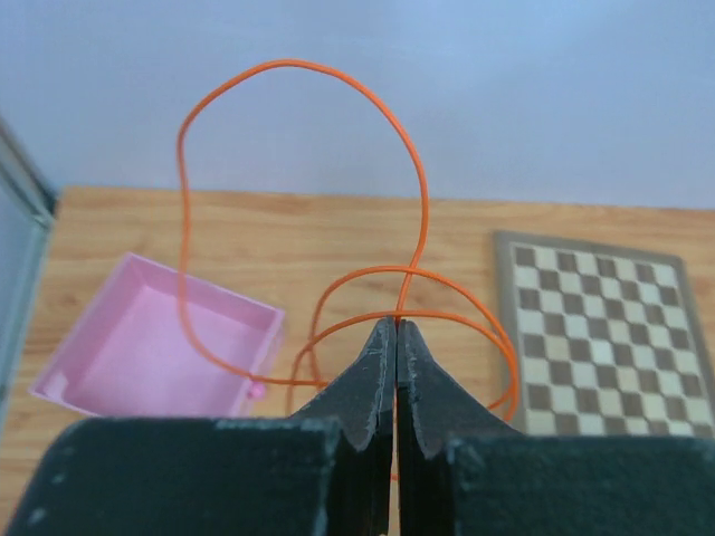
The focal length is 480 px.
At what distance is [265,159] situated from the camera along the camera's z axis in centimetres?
58.6

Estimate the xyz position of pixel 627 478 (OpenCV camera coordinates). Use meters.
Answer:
(0.018, 0.014, 0.031)

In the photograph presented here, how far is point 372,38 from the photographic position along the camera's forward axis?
45.0 centimetres

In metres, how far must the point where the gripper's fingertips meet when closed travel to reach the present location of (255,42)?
0.390

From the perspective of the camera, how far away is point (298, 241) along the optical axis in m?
0.612

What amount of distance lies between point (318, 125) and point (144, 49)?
0.179 meters

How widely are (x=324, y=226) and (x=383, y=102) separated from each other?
18.0cm

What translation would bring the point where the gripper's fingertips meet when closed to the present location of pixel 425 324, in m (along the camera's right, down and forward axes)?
(0.070, 0.050, 0.432)

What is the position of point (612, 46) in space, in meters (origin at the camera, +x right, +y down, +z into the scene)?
(0.255, -0.222, 0.460)

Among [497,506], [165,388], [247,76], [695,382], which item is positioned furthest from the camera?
[695,382]

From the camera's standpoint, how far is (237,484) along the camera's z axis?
0.107 ft

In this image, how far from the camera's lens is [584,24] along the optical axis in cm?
44.0

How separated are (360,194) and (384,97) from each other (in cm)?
16.9

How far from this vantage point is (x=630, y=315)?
1.946ft

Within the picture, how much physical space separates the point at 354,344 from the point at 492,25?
359 mm

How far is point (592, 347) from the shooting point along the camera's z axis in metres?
0.564

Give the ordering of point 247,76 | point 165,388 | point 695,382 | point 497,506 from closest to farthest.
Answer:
1. point 497,506
2. point 247,76
3. point 165,388
4. point 695,382

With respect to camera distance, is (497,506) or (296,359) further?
(296,359)

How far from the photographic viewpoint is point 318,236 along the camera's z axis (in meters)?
0.619

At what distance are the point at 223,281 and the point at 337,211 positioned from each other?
17.0 centimetres

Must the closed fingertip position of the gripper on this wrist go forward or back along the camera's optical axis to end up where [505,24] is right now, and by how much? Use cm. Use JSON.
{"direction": "forward", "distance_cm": 29.0}

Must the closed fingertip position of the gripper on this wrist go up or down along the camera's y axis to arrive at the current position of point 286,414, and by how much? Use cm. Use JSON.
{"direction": "down", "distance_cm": 13.5}

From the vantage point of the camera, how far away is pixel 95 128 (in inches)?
21.02

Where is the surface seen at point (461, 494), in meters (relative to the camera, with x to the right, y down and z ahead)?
(0.007, 0.016, 0.033)

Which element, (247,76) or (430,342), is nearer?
(247,76)

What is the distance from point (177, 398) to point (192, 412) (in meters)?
0.022

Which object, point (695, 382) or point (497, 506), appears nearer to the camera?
point (497, 506)
